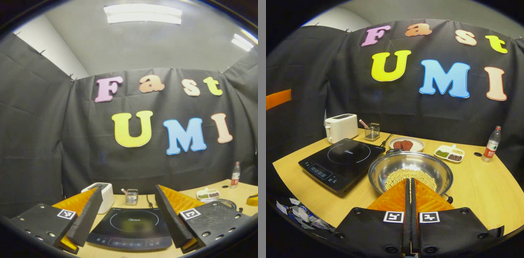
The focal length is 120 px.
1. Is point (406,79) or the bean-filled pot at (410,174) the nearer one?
the bean-filled pot at (410,174)
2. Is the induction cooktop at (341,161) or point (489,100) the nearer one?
the induction cooktop at (341,161)
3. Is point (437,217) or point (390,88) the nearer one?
point (437,217)
